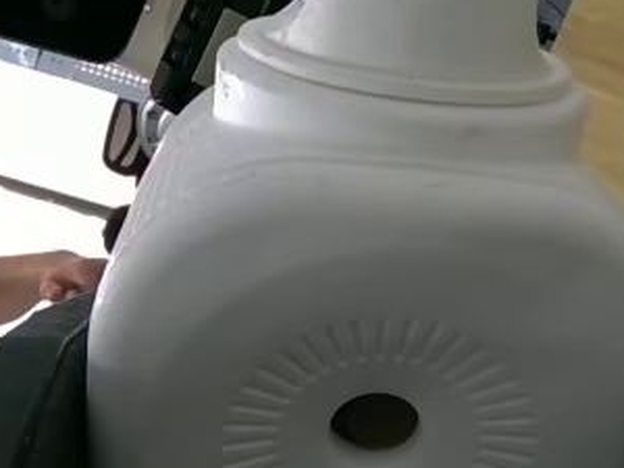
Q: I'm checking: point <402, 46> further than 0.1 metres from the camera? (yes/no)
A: no
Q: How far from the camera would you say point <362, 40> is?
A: 0.073 metres
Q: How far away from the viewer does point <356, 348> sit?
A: 0.073 metres
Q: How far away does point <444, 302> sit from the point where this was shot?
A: 0.070 metres
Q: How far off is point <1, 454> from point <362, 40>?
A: 0.047 metres
